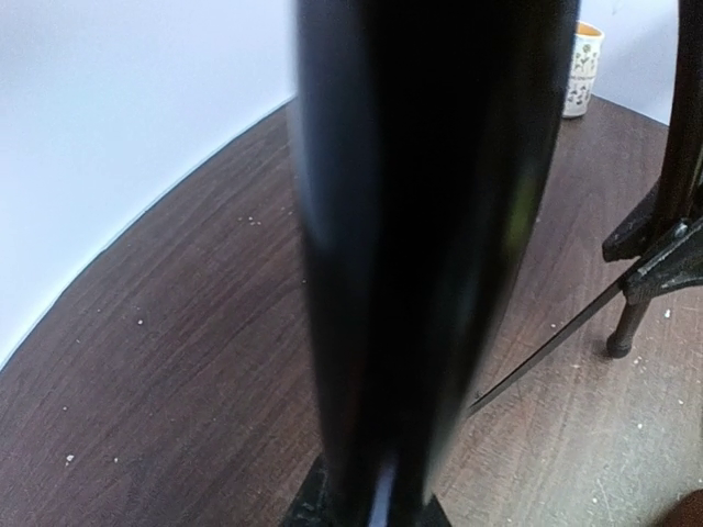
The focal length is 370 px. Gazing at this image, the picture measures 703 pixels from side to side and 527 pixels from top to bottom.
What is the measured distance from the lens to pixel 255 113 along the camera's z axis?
0.49 metres

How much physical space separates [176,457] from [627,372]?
1.070 feet

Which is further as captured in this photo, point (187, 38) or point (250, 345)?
point (187, 38)

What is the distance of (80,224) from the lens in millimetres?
342

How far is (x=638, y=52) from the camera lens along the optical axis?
0.38 meters

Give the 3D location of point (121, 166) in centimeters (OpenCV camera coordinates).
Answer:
(-28.2, -12.7, 36.0)

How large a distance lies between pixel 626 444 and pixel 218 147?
1.729 ft

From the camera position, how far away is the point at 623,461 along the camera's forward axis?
177 millimetres

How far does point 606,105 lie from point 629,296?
47.9 cm

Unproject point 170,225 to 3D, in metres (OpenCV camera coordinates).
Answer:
(-0.204, -0.052, 0.360)

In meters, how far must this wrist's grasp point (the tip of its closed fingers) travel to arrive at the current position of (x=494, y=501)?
0.14

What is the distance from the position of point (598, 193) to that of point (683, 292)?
13.2cm

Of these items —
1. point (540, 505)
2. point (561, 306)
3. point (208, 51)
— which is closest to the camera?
point (540, 505)

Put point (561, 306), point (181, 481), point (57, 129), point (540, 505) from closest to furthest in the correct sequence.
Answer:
point (540, 505)
point (181, 481)
point (561, 306)
point (57, 129)

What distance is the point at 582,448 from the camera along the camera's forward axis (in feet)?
0.62

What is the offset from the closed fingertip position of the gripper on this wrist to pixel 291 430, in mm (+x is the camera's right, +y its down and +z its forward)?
(-46, 49, 130)

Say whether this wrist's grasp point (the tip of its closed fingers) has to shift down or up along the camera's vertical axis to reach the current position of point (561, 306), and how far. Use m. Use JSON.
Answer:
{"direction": "up", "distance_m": 0.028}

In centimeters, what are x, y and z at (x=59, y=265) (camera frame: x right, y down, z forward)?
(-35.1, -1.1, 33.3)

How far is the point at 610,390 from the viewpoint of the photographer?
208 mm

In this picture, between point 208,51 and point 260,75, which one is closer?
point 208,51

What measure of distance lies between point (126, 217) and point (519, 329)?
433mm

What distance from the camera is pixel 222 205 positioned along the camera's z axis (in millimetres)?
366

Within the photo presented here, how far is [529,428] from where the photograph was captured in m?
0.20

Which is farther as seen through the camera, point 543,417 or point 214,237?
point 214,237

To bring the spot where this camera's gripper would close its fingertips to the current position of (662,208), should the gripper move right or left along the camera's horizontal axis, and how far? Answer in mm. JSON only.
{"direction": "right", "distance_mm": 106}

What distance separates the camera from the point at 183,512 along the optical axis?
192 mm
